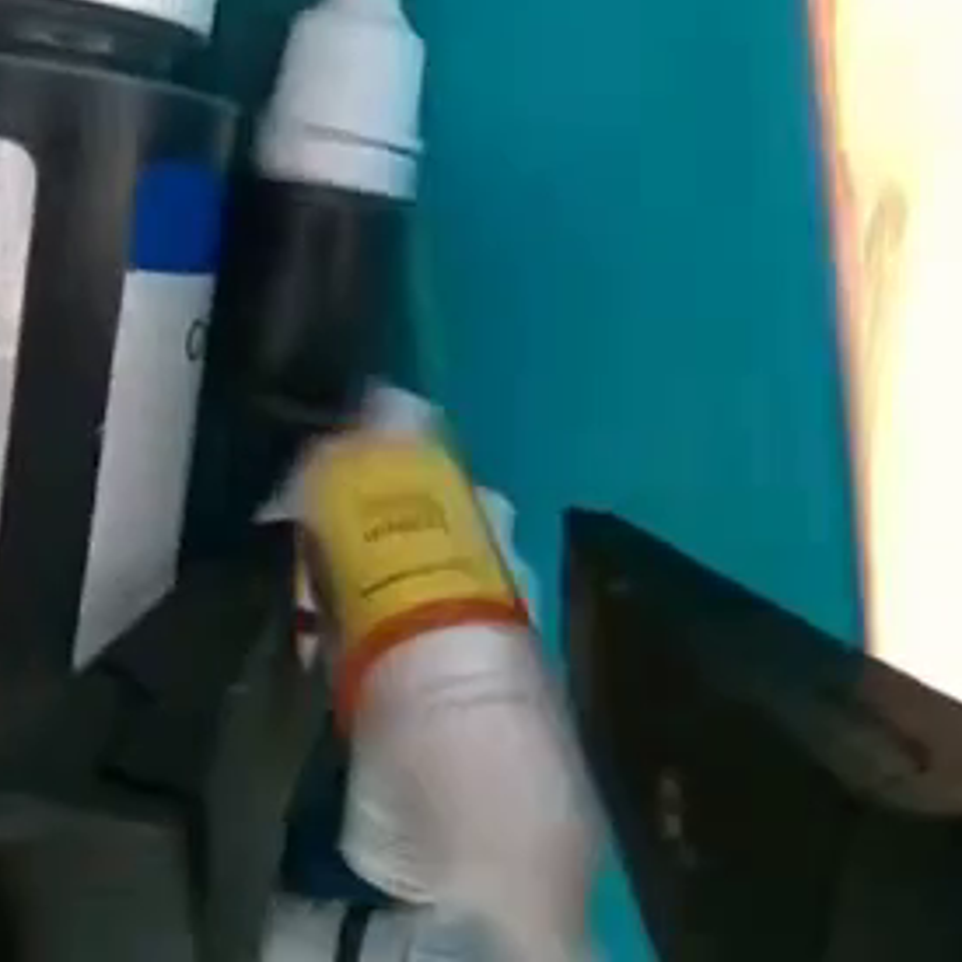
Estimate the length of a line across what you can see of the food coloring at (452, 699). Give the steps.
Physical size ≈ 1.7 cm
Edge pixels: (348, 734), (544, 669)
Apparent size = √((544 − 348)² + (734 − 669)²) = 206 px
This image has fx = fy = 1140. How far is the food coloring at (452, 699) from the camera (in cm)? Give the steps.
Distance from the camera = focal length × physical size / apparent size = 1140 × 1.7 / 206 = 9.4 cm
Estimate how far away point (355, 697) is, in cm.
9.2
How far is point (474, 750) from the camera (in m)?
0.085
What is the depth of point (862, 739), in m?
0.063
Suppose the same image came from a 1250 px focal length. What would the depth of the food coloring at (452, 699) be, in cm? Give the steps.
Distance from the camera = focal length × physical size / apparent size = 1250 × 1.7 / 206 = 10.3 cm
